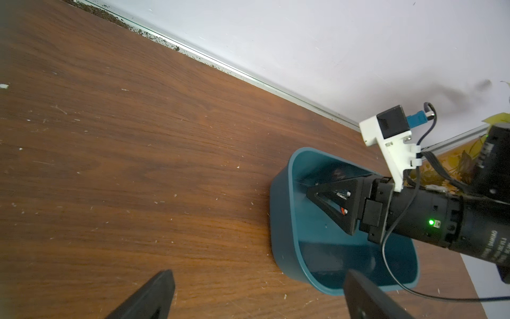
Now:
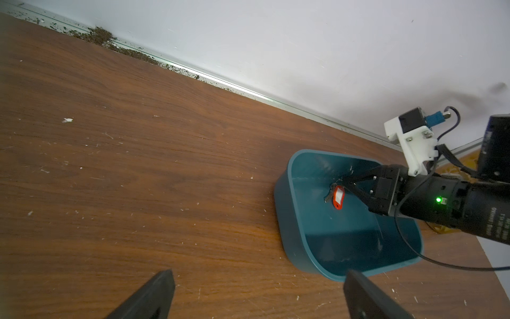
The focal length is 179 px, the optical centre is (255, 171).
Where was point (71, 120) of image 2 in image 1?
[6, 86]
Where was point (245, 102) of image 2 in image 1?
[232, 83]
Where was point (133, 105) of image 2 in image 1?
[95, 75]
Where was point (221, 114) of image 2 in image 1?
[205, 94]
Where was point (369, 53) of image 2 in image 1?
[367, 36]
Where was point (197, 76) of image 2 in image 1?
[177, 48]
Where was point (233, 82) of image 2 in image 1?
[220, 58]
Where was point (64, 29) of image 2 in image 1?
out of view
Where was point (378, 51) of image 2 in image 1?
[377, 35]
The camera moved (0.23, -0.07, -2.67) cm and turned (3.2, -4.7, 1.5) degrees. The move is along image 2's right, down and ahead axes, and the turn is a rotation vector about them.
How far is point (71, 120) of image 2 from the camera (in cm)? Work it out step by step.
In image 1: (6, 86)
Lens distortion: small
Without the rotation = (6, 86) rotated by (-3.2, 4.7, -1.5) degrees = (48, 111)
Disparity in x = 48 - 71 = -23 px
Pixels from centre = 48 - 255 = -207 px
Depth = (focal length * move right - pixels from centre * move ahead) / disparity = (179 * 0.23 - (-207) * (-2.67)) / (-23) = (41.17 - 552.69) / (-23) = -511.52 / (-23) = 22.2 cm
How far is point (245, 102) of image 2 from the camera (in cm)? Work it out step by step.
In image 1: (232, 83)
Lens distortion: small
Without the rotation = (232, 83) rotated by (-3.2, 4.7, -1.5) degrees = (245, 96)
Disparity in y = 96 - 102 = -6 px, too small to triangulate
Estimated depth ~ 35.9 cm
